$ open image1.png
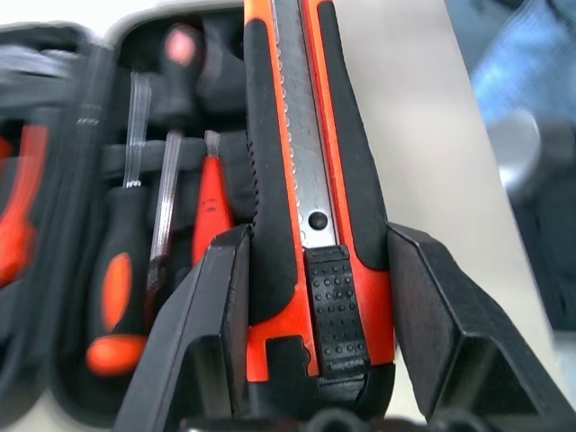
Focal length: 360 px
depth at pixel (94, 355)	13.8 centimeters
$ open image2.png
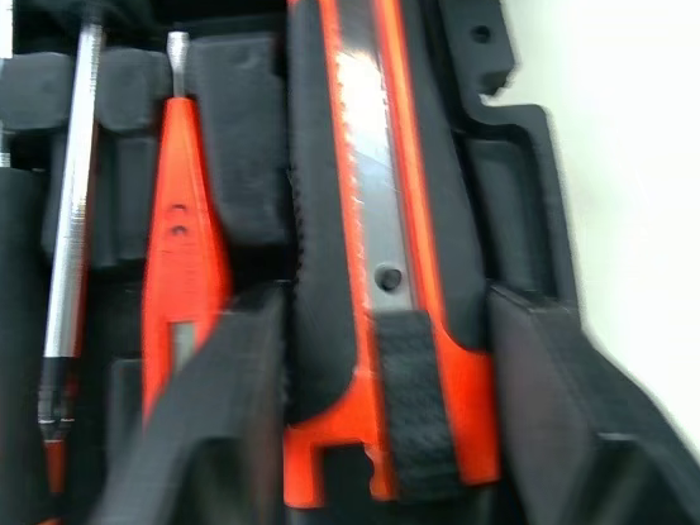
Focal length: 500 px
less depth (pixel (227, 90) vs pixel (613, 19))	Pixel (227, 90)
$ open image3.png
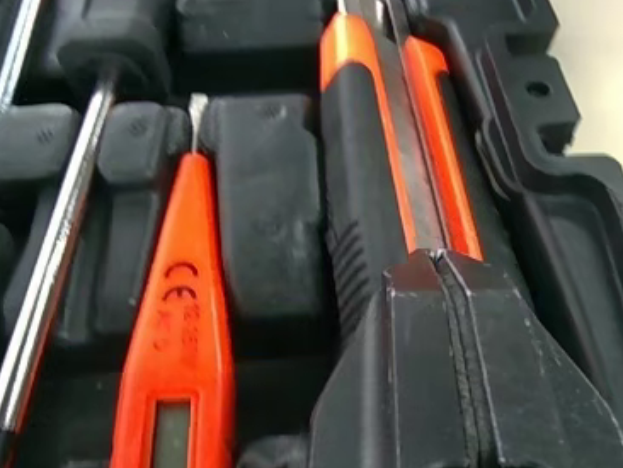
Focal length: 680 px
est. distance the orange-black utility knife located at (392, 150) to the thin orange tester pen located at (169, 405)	5.9 centimeters
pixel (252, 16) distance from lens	15.8 centimeters
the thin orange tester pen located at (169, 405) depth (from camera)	10.4 centimeters
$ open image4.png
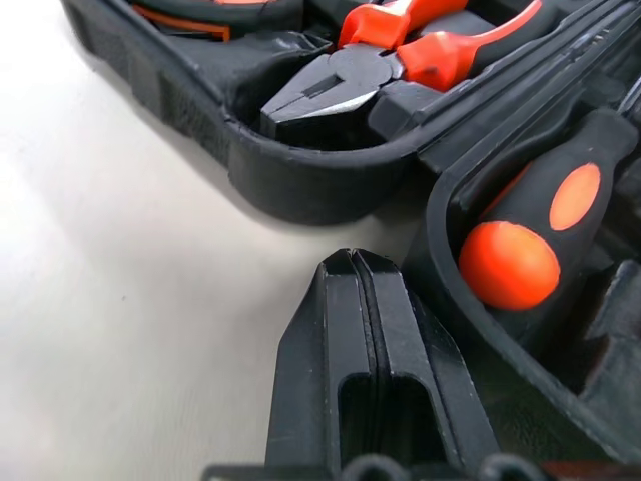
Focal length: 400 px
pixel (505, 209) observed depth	8.5 centimeters
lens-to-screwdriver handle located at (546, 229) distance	8.2 centimeters
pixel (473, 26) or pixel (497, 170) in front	Pixel (497, 170)
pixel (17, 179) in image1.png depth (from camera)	18.4 centimeters
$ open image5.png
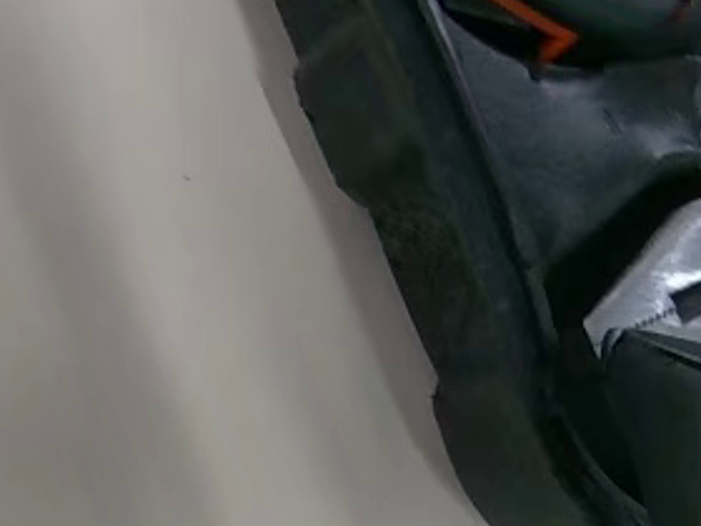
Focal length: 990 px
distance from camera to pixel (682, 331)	12.4 centimeters
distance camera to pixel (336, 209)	13.4 centimeters
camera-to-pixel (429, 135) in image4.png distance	9.1 centimeters
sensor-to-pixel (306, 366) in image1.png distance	8.7 centimeters
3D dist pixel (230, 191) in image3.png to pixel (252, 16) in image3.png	5.4 centimeters
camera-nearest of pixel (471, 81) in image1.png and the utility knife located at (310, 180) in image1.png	The utility knife located at (310, 180) in image1.png
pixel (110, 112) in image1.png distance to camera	20.2 centimeters
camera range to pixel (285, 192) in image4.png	9.2 centimeters
